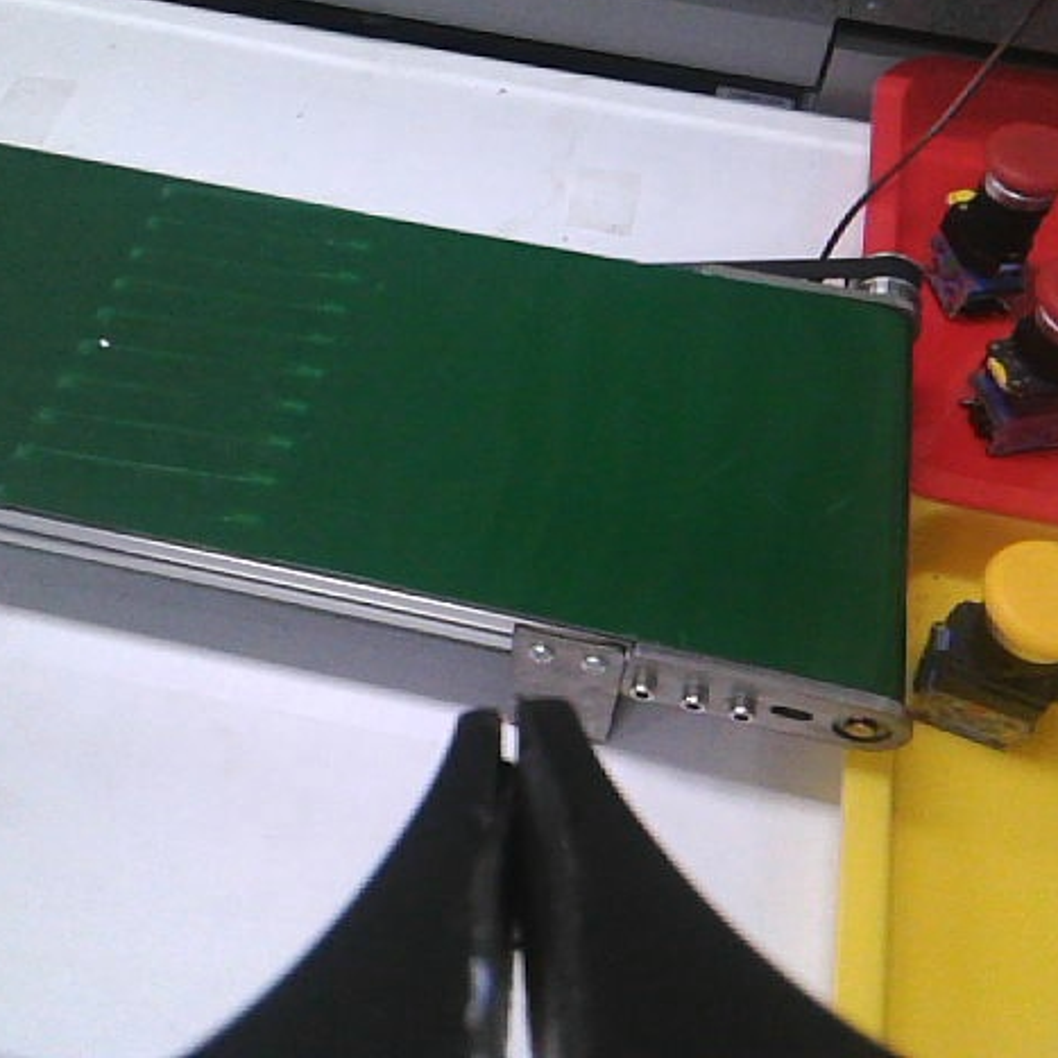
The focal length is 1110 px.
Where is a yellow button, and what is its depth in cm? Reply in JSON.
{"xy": [1050, 599], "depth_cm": 31.7}
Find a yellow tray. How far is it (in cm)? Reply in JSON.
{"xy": [1041, 893], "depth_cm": 34.7}
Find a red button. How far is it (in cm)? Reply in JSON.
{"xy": [1036, 161], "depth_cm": 42.1}
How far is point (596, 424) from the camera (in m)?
0.36
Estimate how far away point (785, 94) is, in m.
0.56
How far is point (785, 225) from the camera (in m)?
0.51
